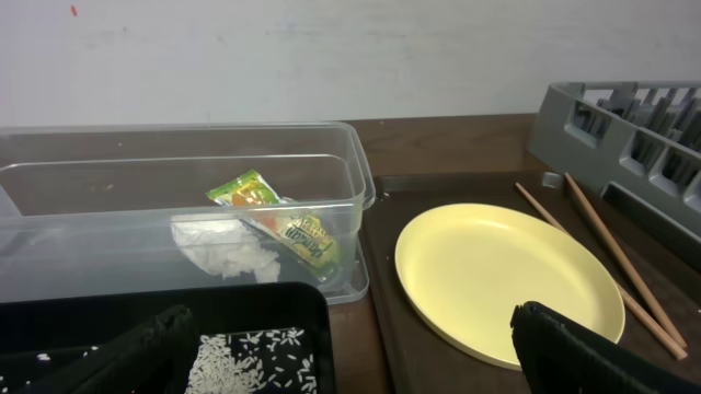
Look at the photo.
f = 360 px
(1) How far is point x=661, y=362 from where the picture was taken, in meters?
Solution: 0.26 m.
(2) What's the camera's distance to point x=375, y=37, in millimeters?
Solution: 544 mm.
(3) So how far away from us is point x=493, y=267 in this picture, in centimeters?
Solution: 33 cm.
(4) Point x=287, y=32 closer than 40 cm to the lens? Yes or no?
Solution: No.
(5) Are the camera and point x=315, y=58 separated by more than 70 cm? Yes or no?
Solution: No.
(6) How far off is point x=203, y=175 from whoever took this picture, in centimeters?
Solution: 34 cm.
